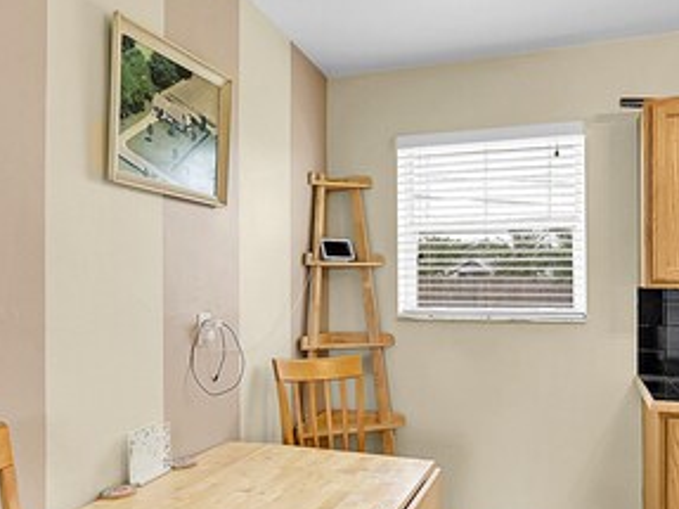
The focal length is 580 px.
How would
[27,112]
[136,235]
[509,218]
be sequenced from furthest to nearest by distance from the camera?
1. [509,218]
2. [136,235]
3. [27,112]

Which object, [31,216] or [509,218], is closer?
[31,216]

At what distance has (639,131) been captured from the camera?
9.10 ft

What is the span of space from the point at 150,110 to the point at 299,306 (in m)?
1.41

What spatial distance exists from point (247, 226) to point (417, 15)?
124cm

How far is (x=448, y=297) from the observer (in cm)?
314

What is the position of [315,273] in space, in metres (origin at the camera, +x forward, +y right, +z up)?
(3.11, -0.12, -0.11)

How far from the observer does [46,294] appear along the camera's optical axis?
1579 mm

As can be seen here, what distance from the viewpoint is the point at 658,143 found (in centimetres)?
253

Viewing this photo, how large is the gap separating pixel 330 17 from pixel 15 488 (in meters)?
2.31

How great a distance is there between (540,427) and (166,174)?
2182mm

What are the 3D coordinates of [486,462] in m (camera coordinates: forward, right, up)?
(2.98, 0.78, -1.11)

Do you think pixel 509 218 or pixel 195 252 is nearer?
pixel 195 252

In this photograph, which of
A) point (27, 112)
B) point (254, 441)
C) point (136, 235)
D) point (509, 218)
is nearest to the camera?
point (27, 112)

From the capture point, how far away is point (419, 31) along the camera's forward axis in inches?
113

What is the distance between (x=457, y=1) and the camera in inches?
102

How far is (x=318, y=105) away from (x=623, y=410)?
2.28 meters

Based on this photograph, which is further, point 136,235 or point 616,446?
point 616,446

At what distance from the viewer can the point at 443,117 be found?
10.5 ft

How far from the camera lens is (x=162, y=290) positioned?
204cm

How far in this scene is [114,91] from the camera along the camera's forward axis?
1.79 metres

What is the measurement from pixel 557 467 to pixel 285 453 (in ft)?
5.06

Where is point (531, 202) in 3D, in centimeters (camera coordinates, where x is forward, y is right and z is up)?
(302, 101, 26)
